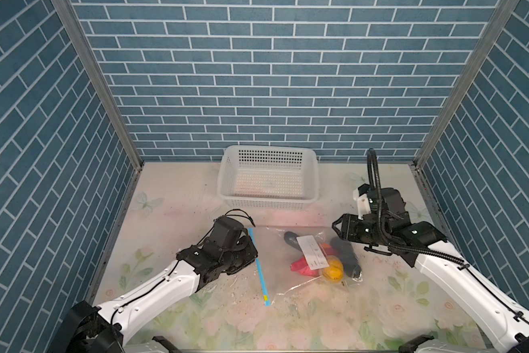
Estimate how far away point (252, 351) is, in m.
0.796
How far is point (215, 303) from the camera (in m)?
0.871
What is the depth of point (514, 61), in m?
0.801
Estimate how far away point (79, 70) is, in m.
0.896
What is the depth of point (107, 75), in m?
0.972
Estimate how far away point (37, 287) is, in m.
0.721
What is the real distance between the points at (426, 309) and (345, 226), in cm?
39.9
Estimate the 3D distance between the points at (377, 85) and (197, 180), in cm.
74.9
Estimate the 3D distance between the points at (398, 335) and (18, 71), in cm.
115.3
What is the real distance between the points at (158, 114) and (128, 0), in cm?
37.2
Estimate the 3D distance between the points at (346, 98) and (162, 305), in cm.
86.9
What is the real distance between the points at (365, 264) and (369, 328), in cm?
19.5
